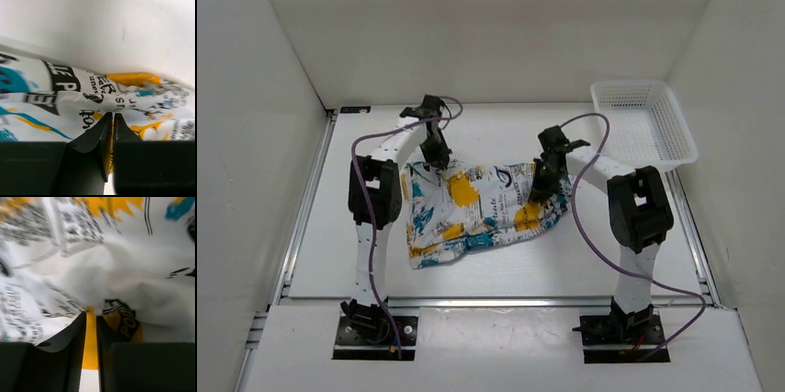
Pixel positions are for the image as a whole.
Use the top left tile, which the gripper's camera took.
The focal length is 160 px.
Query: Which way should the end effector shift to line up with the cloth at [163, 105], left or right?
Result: Right.
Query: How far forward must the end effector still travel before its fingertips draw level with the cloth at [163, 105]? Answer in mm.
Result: Around 9 mm.
